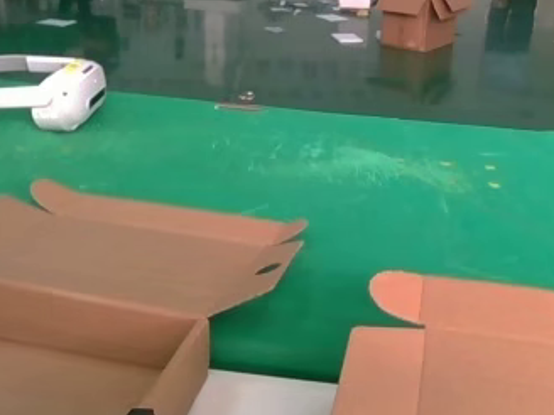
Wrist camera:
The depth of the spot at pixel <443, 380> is three hundred ninety-two millimetres.
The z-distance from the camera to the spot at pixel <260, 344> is five hundred thirty millimetres.
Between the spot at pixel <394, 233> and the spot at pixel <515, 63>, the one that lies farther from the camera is the spot at pixel <515, 63>.
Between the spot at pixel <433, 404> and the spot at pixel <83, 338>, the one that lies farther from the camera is the spot at pixel <83, 338>.
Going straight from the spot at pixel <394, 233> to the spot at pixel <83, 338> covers three hundred twenty millimetres.
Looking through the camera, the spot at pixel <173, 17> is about five thousand two hundred sixty-six millimetres away.
